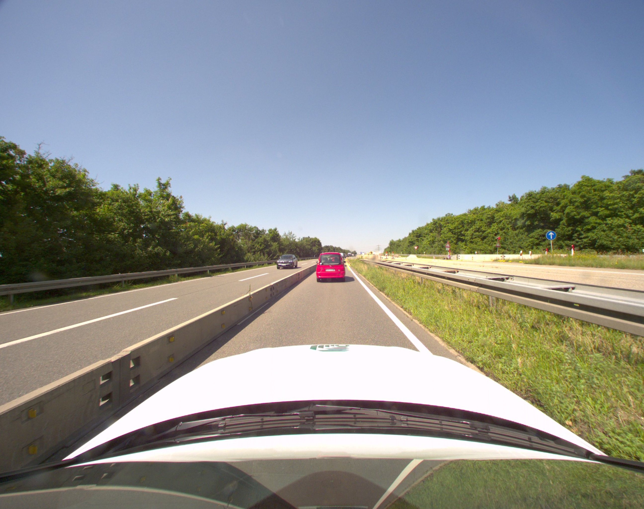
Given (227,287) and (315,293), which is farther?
(227,287)

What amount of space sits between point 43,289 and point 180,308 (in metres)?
5.82

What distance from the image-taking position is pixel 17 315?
21.9 feet

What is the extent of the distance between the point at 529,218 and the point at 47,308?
46969 mm

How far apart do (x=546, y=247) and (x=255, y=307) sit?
4077 cm

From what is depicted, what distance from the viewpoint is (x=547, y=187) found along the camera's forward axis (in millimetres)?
34182

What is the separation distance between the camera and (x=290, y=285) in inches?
462

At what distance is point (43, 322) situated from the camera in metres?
5.85

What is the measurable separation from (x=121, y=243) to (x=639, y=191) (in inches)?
1788

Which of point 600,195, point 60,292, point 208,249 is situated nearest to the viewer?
point 60,292

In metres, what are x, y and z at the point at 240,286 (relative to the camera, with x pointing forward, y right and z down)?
(11.97, -4.28, 1.65)

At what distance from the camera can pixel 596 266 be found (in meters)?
13.9

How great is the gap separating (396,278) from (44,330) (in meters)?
11.0

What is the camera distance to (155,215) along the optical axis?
17.7 metres

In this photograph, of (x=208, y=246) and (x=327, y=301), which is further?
(x=208, y=246)

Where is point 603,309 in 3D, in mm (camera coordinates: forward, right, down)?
(2563, 2943, 589)

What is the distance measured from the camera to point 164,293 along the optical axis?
1018cm

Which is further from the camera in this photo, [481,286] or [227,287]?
[227,287]

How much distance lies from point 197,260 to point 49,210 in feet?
33.2

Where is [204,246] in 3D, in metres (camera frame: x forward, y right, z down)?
(22.60, -11.48, -0.63)

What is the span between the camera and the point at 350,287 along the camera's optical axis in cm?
1094

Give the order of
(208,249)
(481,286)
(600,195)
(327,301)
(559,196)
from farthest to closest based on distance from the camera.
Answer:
1. (559,196)
2. (600,195)
3. (208,249)
4. (327,301)
5. (481,286)

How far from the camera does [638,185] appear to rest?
24903mm
